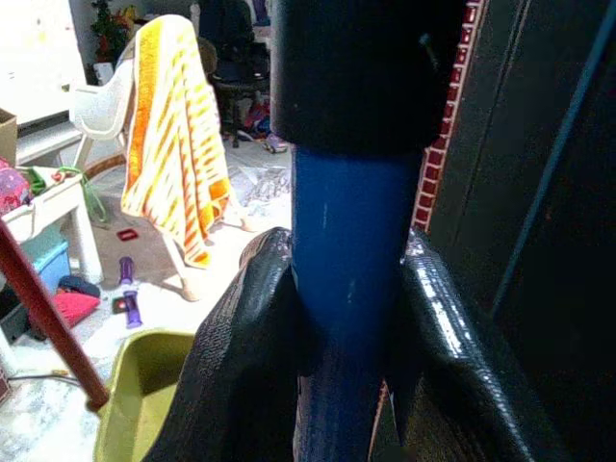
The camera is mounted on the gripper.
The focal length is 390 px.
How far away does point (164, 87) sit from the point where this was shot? 116.4 centimetres
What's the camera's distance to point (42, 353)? 105.1 centimetres
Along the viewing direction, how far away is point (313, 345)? 7.3 centimetres
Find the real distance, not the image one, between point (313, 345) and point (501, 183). 46.8 centimetres
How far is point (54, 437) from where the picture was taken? 86.5 centimetres
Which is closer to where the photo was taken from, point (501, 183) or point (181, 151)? Point (501, 183)
